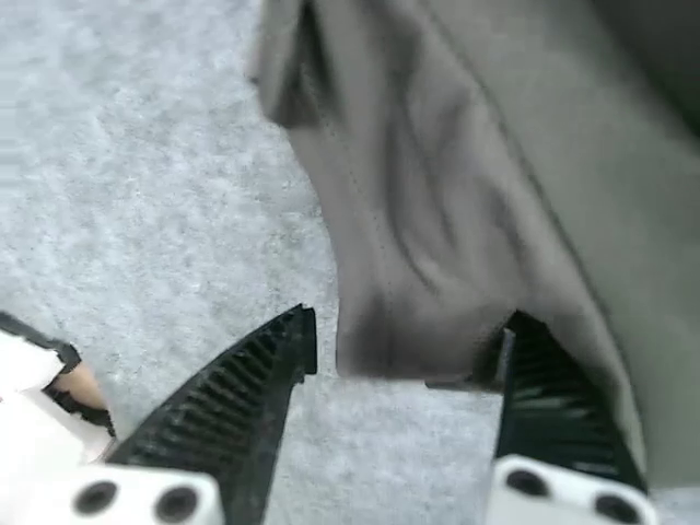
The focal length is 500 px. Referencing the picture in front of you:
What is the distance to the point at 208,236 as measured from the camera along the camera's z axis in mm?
172

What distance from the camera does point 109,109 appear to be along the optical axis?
15.1 cm

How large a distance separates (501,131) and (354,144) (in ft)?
0.121

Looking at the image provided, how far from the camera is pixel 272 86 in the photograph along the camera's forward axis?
0.130m

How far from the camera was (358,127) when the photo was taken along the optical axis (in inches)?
5.07

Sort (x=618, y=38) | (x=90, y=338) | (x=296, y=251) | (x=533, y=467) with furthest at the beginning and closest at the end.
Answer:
1. (x=90, y=338)
2. (x=296, y=251)
3. (x=618, y=38)
4. (x=533, y=467)

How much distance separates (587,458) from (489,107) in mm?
78

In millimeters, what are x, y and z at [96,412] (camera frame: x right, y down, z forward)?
(-130, 82, 261)

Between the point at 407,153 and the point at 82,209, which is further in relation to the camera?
the point at 82,209

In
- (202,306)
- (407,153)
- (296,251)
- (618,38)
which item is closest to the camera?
(618,38)

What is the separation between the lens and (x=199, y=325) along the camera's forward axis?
0.657 ft

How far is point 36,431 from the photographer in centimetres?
21.2

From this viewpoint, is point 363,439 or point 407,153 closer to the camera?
point 407,153

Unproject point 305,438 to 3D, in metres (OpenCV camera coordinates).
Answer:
(-0.018, 0.084, 0.229)

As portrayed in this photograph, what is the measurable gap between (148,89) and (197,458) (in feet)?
0.351

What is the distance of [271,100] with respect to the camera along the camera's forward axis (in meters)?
0.132

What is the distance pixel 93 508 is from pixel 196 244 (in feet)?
0.370

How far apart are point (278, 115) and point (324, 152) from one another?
1.6 centimetres

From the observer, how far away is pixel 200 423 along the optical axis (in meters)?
0.091

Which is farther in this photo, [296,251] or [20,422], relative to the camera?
[20,422]

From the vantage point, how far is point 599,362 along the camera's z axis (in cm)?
11.8

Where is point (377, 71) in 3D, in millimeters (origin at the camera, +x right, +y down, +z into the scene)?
(8, -45, 120)

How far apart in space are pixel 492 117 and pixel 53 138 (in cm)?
13.7
